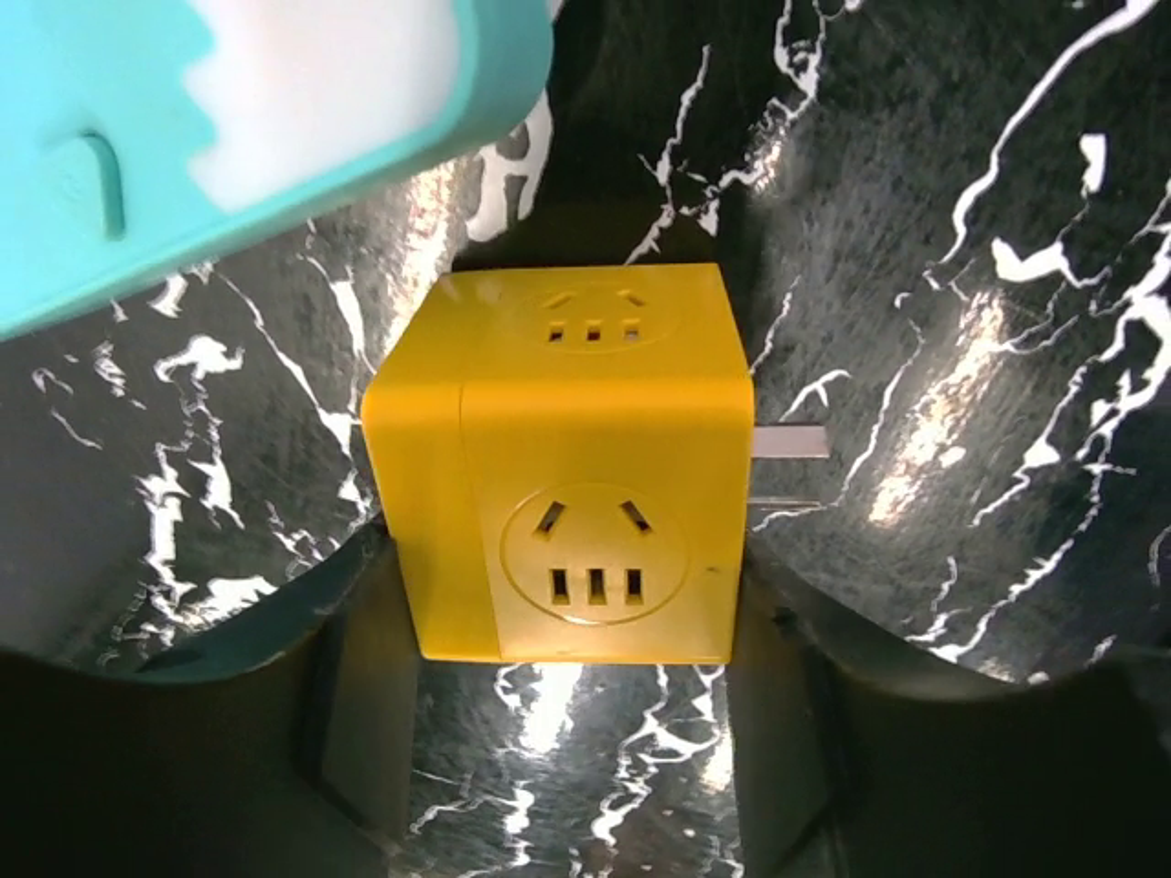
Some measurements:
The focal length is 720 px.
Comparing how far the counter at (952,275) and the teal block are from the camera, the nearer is the teal block.
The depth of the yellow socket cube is 4 inches.
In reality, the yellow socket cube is 2 inches wide.
